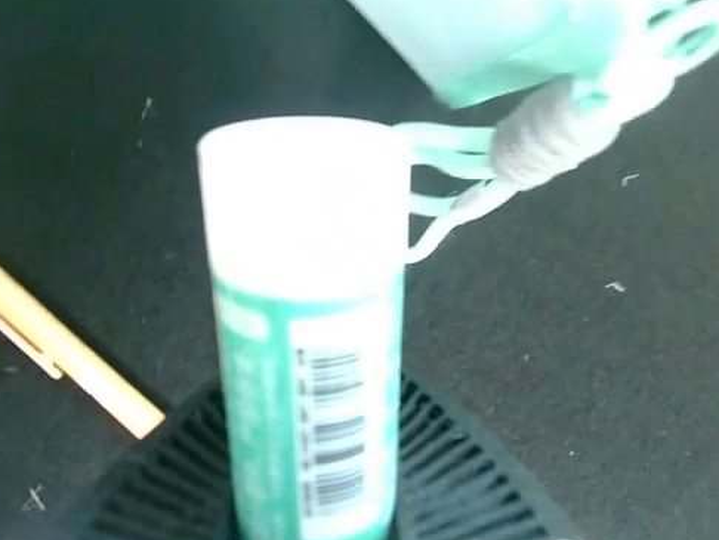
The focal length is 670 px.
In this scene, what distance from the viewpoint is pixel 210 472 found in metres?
0.10

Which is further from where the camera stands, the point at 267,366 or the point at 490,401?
the point at 490,401

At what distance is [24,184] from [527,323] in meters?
0.22

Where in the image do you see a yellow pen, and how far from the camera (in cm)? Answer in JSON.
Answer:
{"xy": [46, 341], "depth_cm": 23.8}

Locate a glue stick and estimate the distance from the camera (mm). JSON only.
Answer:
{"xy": [304, 275], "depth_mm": 74}

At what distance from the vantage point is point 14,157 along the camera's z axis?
0.823 feet

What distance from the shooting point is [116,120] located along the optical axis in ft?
0.87

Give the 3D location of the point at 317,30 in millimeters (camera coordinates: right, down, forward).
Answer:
(-19, -107, 298)

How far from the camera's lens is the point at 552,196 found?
1.050ft

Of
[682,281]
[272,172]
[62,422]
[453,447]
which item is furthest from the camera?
[682,281]

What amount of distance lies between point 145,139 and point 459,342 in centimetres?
15.5

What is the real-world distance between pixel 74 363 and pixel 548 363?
0.20m

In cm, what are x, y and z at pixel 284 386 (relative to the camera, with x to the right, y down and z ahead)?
(-0.9, 1.4, 7.8)

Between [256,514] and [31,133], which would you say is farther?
[31,133]

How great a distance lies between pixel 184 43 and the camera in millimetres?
278

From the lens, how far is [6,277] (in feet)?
0.78

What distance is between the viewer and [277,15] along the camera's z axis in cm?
29.3

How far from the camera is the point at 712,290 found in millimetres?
340

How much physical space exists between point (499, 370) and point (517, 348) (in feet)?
0.04
